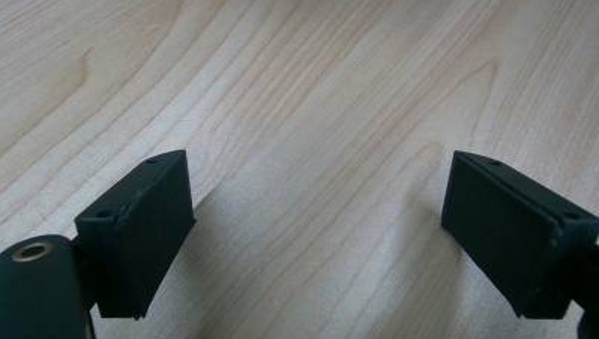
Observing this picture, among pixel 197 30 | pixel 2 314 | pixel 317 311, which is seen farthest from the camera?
pixel 197 30

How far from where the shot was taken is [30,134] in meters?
0.11

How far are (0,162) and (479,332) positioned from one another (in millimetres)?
160

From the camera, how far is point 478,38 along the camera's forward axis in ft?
0.45

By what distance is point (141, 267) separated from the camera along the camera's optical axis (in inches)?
2.67

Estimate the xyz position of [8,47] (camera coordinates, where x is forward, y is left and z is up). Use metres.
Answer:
(0.130, 0.120, 0.050)

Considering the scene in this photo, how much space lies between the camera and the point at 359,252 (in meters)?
0.10

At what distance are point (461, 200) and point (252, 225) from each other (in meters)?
0.06

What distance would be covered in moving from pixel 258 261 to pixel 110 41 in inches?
4.35

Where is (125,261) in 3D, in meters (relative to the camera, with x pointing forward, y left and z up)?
(0.063, 0.034, -0.018)

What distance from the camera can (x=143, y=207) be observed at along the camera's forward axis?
0.07m

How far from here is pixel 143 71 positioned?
126mm

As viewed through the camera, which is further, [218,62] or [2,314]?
[218,62]

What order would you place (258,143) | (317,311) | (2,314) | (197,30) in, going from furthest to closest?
(197,30) → (258,143) → (317,311) → (2,314)

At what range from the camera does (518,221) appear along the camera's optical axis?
0.07 meters

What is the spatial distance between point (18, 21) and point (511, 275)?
198mm

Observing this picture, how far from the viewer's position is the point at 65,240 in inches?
2.46

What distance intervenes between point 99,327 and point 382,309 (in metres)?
0.07

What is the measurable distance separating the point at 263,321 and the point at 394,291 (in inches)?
1.49

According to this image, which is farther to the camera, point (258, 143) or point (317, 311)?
point (258, 143)

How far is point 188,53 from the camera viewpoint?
130 mm

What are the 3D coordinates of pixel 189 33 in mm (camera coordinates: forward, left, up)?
(135, 46, 57)

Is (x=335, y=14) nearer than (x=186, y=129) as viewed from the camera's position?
No
